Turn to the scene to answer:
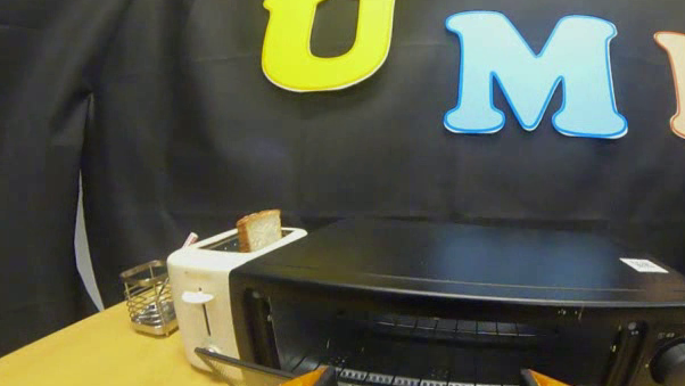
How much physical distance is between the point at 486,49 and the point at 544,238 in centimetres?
49.7

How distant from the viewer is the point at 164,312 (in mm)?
473

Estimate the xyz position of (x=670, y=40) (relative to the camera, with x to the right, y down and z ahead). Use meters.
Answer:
(0.679, -0.437, 0.522)

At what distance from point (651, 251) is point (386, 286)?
0.654 meters

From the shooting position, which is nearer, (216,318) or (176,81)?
(216,318)

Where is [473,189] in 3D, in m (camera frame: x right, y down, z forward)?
(0.229, -0.010, 0.628)

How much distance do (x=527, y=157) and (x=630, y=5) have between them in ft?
1.735

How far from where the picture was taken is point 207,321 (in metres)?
0.347

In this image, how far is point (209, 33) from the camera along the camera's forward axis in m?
0.782

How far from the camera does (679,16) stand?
1.687 feet

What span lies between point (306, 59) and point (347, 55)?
85 mm

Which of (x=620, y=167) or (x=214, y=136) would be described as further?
(x=214, y=136)

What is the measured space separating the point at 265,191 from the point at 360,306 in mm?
557

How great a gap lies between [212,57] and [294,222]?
476mm

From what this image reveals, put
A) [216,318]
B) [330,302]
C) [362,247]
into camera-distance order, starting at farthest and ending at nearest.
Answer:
[216,318], [362,247], [330,302]

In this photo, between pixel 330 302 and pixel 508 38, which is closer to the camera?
pixel 330 302

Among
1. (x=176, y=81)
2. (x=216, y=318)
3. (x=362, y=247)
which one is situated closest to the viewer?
(x=362, y=247)

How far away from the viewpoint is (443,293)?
18.3 centimetres

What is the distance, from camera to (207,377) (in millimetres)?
353

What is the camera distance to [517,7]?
0.622 meters

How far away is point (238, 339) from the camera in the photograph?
0.789 feet

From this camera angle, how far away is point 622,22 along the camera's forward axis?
1.830 ft

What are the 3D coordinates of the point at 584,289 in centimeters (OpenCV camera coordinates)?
(13.5, 6.1, 17.2)
